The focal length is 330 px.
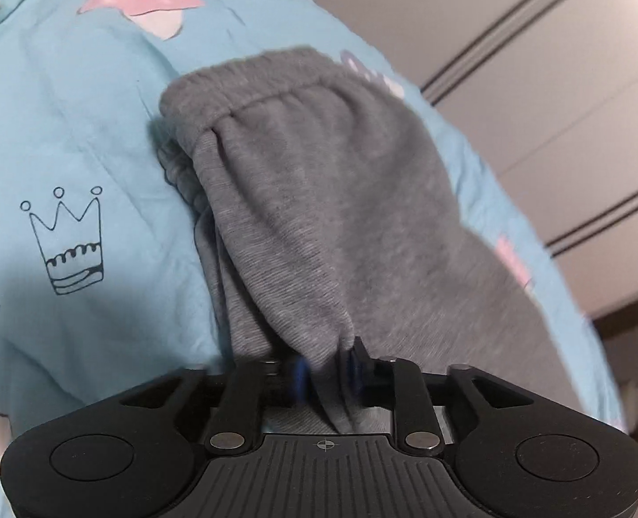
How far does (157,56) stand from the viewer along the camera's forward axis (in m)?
0.20

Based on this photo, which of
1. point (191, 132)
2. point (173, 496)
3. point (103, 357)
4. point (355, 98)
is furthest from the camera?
point (355, 98)

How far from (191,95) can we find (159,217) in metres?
0.07

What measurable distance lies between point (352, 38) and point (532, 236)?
1.463 feet

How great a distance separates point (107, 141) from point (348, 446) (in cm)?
20.0

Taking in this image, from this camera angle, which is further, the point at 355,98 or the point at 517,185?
the point at 517,185

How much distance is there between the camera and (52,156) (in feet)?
0.45

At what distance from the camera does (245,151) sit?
0.473ft

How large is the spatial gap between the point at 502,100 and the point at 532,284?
0.90 metres

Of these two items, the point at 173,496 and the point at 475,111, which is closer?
the point at 173,496

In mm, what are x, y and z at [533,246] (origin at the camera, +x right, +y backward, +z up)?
(355, -469, 22)

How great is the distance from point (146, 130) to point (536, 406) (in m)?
0.23

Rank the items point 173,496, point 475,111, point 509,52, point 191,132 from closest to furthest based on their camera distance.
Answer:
1. point 173,496
2. point 191,132
3. point 509,52
4. point 475,111

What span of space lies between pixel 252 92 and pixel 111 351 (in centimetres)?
14.9

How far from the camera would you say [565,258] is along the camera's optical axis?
3.742 ft

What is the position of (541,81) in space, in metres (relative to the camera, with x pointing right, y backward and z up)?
(0.771, -0.843, 0.630)

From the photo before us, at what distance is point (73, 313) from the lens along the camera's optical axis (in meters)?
0.12

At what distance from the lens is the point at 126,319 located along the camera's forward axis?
0.13m

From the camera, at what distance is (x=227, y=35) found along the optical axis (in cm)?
25.8

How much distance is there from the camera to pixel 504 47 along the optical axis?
0.84 meters

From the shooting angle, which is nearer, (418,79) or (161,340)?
(161,340)

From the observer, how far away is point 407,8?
2.995 ft

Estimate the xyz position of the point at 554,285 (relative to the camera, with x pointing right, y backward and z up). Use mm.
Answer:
(406, -467, -44)
